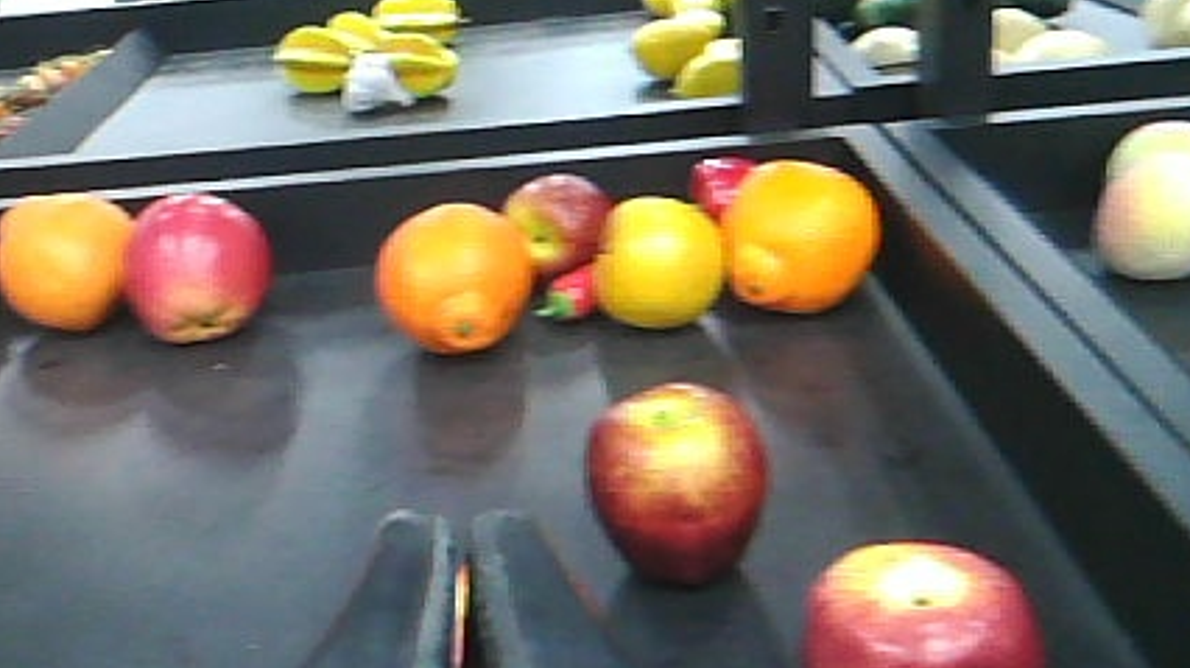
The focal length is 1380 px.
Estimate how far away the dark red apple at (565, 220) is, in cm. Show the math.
True size ~ 6.5 cm
Endpoints: (542, 176), (586, 260)
Apparent size = sqrt((586 - 542)**2 + (260 - 176)**2) = 95 px
Depth = focal length * true size / apparent size = 1380 * 6.5 / 95 = 94.4 cm
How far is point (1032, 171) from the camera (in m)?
0.973
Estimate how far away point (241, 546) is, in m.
0.668
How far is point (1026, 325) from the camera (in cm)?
66.2
